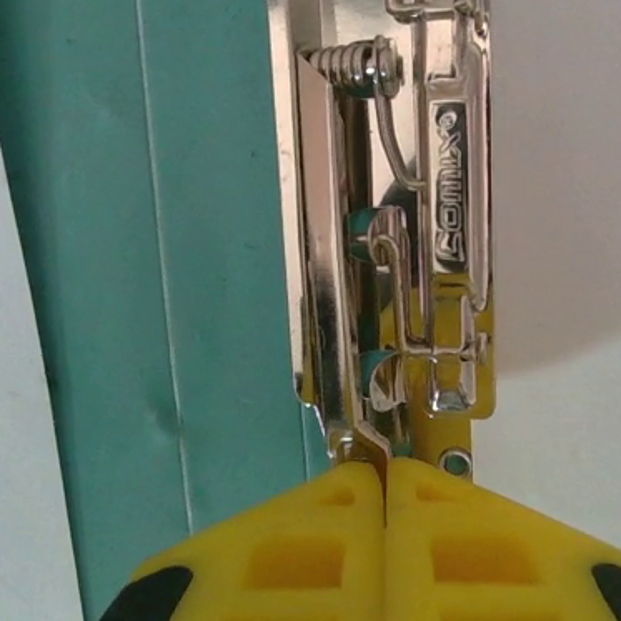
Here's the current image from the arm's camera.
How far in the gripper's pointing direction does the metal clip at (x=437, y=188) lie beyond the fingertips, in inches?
0.7 inches.

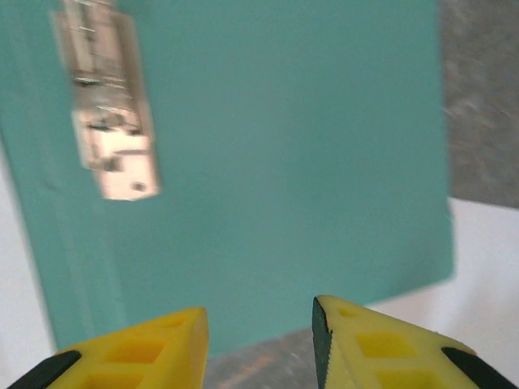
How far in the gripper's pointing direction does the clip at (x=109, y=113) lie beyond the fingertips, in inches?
4.0 inches.

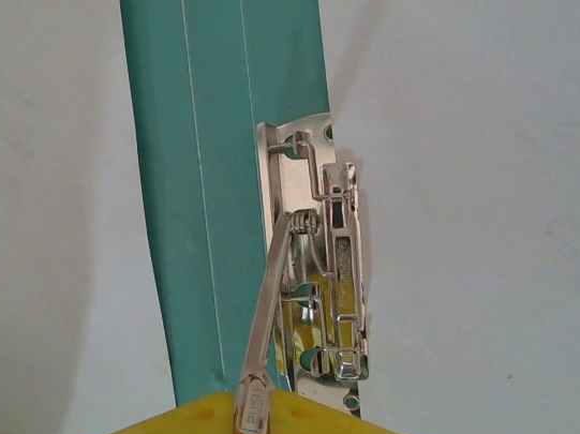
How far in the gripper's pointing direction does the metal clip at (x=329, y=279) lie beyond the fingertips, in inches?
2.0 inches.

